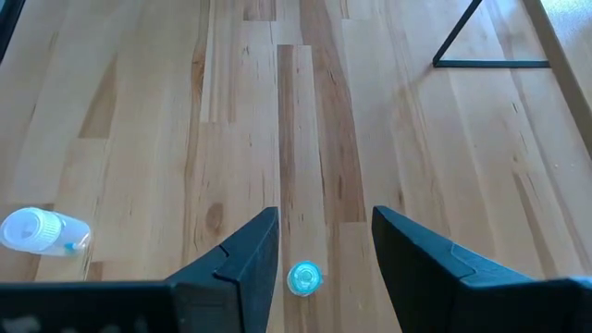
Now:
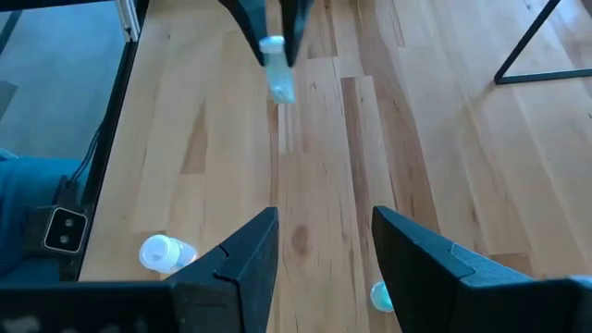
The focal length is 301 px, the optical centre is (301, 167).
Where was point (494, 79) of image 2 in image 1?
[432, 61]
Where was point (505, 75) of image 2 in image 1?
[442, 58]
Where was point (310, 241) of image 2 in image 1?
[226, 220]
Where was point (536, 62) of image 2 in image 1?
[473, 49]
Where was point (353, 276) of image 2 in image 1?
hidden
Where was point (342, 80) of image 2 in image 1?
[279, 47]
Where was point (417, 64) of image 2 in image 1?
[359, 38]
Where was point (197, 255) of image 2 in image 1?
[91, 233]
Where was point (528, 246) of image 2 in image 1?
[448, 230]
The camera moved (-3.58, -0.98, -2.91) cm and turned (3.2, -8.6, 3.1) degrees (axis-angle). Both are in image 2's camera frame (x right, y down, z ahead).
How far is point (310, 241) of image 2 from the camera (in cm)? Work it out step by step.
Match in image 1: (226, 220)
Lens distortion: small
Corrected for the turn = (226, 220) rotated by (-3.2, 8.6, -3.1) degrees = (275, 239)
Shift in x = 275 - 310 = -35 px
Pixels from centre = 275 - 301 = -26 px
Depth = (focal length × move right - pixels from centre × move ahead) / shift = (301 × (-3.58) - (-26) × (-2.91)) / (-35) = (-1077.58 - 75.66) / (-35) = -1153.24 / (-35) = 32.9 cm
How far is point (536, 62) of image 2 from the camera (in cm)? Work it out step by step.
Match in image 1: (473, 49)
Lens distortion: small
Corrected for the turn = (473, 49) rotated by (-3.2, 8.6, -3.1) degrees = (527, 46)
Shift in y = 46 - 62 = -16 px
Pixels from centre = 46 - 167 = -121 px
Depth = (focal length × move down - pixels from centre × move ahead) / shift = (301 × (-0.98) - (-121) × (-2.91)) / (-16) = (-294.98 - 352.11) / (-16) = -647.09 / (-16) = 40.4 cm
